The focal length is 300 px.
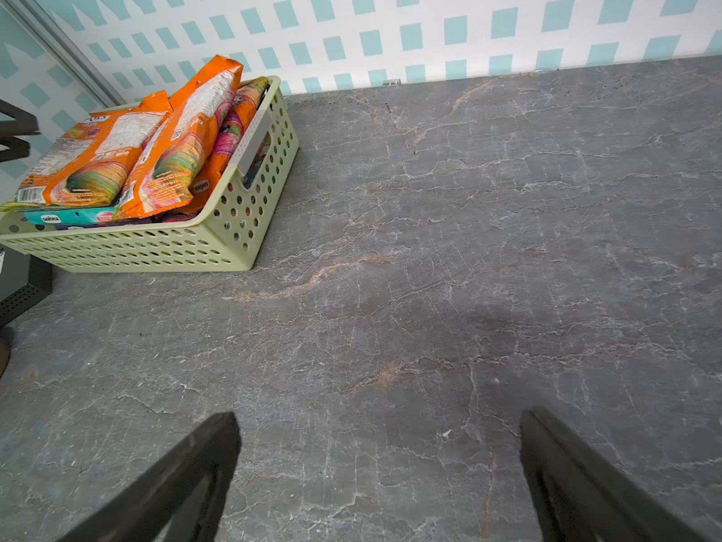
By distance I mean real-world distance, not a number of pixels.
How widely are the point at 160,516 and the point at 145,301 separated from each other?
0.342m

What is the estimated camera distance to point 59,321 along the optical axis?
1.220ft

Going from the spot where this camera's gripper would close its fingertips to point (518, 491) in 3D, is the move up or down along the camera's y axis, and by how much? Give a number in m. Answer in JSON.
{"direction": "down", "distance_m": 0.074}

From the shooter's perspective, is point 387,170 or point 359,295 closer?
point 359,295

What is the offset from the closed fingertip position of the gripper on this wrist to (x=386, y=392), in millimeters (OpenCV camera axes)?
(14, 36, 132)

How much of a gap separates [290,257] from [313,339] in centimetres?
9.5

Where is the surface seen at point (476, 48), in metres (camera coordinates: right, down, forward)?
(0.163, -0.291, 0.408)

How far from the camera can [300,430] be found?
0.233m

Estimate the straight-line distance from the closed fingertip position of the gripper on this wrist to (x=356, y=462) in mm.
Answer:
137

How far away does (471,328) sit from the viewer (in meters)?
0.232

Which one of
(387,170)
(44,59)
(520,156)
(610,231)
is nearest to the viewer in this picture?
(610,231)

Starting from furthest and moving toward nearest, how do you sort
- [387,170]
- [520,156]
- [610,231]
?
1. [387,170]
2. [520,156]
3. [610,231]

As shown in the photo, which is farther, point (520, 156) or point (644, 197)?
point (520, 156)

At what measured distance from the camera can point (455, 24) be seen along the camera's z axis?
392mm

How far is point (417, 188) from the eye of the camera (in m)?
0.320

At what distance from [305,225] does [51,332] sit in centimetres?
31.0

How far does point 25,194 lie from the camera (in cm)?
34.6

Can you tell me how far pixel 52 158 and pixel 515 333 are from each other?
530 millimetres

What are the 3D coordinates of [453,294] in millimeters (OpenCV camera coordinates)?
(78, 18, 250)

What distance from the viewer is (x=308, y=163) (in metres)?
0.396

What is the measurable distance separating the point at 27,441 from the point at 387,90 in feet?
1.765

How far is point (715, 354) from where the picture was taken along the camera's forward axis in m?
0.180

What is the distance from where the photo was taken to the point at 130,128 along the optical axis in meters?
0.373

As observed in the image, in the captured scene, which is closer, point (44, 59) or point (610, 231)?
point (610, 231)

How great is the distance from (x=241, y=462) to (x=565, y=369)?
240 mm

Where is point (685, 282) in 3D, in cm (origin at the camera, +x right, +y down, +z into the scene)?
(23.1, 0.7, 20.2)

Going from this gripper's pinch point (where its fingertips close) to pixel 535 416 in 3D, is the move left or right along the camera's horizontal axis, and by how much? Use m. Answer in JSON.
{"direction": "right", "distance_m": 0.045}
